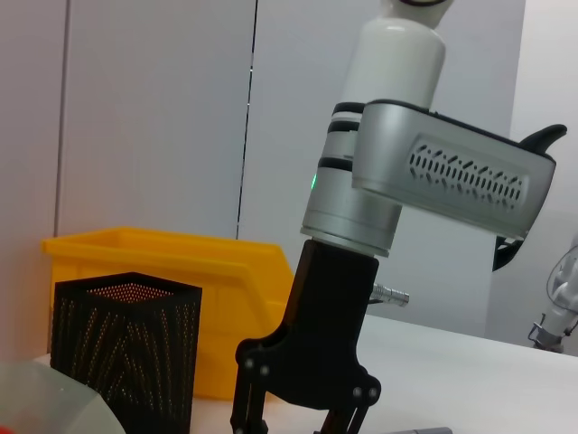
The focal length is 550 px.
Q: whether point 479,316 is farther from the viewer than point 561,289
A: no
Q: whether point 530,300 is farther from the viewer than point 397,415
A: yes
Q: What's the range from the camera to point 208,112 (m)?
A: 0.788 m
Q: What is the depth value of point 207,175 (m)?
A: 0.808 m
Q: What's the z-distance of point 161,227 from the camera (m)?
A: 0.710 m
